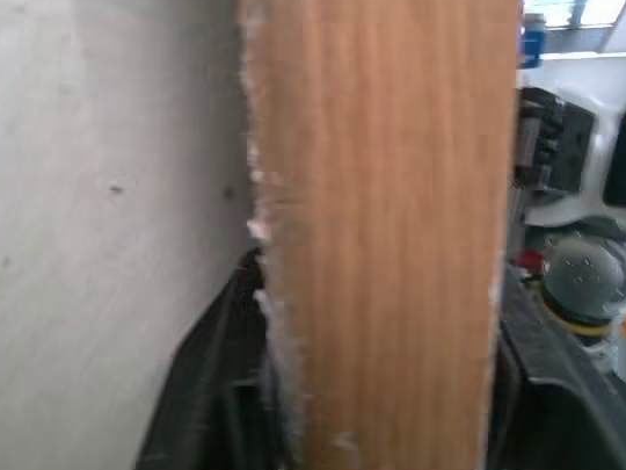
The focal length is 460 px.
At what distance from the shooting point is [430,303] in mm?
58

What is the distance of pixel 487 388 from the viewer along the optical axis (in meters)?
0.060

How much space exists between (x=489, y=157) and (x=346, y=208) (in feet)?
0.063

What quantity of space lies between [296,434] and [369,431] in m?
0.010

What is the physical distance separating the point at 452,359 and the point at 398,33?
4.1 centimetres

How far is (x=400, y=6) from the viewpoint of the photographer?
0.177ft

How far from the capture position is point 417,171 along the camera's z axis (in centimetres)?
5.6

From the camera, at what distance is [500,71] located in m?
0.056

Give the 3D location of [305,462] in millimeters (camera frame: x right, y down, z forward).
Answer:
(-1, 32, 64)

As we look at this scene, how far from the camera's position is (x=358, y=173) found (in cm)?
5.7

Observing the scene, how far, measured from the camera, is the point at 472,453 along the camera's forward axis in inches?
2.47

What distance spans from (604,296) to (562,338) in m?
0.259

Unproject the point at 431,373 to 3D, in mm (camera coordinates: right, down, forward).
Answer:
(15, 18, 59)

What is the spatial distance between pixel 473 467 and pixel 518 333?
20 mm

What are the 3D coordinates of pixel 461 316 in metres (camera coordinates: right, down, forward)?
(0.019, 0.010, 0.058)

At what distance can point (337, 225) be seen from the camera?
0.187 feet

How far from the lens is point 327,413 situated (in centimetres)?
6.1

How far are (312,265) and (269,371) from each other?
1.8cm
